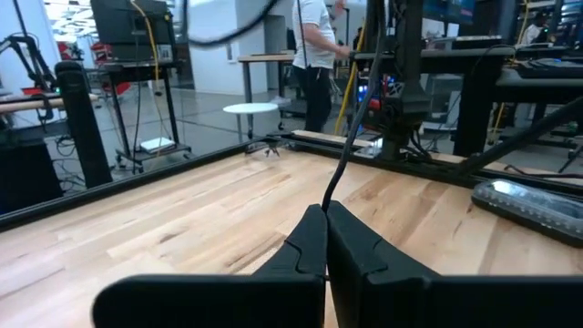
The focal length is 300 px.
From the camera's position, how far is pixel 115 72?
8.229ft

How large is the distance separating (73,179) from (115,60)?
1.04m

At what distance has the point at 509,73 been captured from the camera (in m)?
0.85

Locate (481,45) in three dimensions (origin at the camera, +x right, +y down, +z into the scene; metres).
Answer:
(0.721, -0.468, 1.124)

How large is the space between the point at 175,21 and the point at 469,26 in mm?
2460

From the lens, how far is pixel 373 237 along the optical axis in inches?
3.01

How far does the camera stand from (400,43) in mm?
562

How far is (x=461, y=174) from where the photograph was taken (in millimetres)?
559

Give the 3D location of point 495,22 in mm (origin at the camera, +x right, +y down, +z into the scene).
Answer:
(827, -594, 1200)

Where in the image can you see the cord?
(354, 129)

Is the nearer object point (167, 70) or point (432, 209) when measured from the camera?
point (432, 209)

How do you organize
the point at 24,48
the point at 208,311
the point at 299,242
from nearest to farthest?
the point at 208,311
the point at 299,242
the point at 24,48

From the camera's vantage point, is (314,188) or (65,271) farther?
(314,188)

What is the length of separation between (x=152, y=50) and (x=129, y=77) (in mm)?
315

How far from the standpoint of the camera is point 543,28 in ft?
9.72

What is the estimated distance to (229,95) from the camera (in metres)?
5.84

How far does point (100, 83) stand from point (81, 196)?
8.618 ft

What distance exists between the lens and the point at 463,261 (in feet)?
1.18
